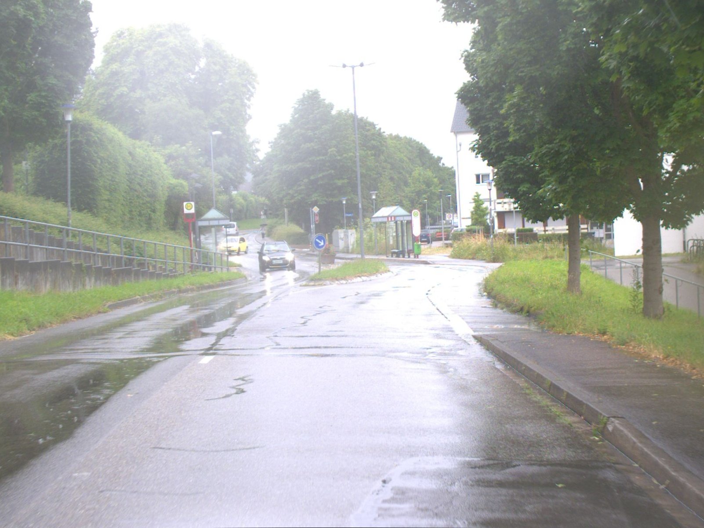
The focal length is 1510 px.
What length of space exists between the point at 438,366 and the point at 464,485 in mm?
7911

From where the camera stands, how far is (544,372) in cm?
1541

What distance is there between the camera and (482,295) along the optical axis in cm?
3569

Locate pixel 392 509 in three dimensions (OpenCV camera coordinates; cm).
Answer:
(22, 131, 809)

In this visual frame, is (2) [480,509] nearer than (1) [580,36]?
Yes

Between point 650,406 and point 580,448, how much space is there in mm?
1617

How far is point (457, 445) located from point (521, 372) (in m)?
6.23

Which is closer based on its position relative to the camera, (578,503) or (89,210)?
(578,503)

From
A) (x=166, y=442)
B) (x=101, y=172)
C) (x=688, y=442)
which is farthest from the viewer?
(x=101, y=172)

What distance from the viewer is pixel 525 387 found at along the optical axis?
1500 cm

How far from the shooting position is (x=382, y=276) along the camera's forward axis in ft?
160

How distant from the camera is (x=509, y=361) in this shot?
17.6m

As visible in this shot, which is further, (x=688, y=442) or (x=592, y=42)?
(x=592, y=42)

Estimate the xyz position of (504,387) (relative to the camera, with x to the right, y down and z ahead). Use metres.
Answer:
(1.52, 1.22, 15.00)

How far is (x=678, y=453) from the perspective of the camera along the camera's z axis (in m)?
9.76

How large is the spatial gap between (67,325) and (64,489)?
17.9 meters

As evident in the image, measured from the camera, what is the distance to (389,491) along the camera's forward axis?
28.9 feet

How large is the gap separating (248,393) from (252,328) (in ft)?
30.2

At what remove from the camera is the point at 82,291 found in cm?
3384

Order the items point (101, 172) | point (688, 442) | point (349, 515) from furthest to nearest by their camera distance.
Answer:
1. point (101, 172)
2. point (688, 442)
3. point (349, 515)

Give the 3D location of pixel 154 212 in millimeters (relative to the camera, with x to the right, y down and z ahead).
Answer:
(-8974, -2300, 68305)

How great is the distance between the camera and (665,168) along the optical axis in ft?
82.9

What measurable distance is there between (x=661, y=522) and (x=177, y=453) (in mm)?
3497
